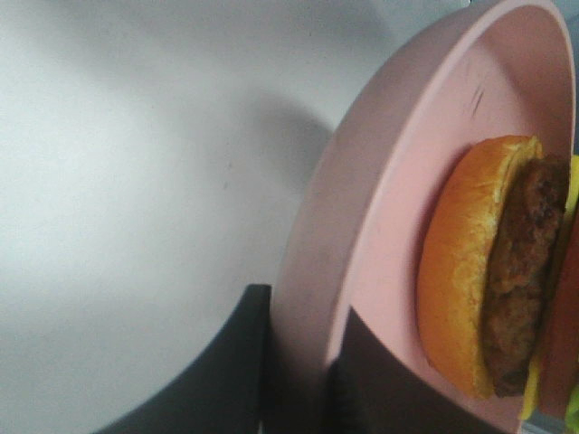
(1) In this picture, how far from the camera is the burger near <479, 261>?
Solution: About 13.9cm
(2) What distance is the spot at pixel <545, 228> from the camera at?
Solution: About 13.1cm
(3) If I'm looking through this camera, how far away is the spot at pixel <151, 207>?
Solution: About 19.5cm
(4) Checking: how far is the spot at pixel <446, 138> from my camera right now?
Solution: About 14.9cm
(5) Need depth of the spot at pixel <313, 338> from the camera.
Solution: About 7.8cm
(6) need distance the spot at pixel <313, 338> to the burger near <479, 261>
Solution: About 8.1cm
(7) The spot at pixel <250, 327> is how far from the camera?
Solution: About 9.1cm
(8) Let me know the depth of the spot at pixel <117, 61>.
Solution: About 17.4cm
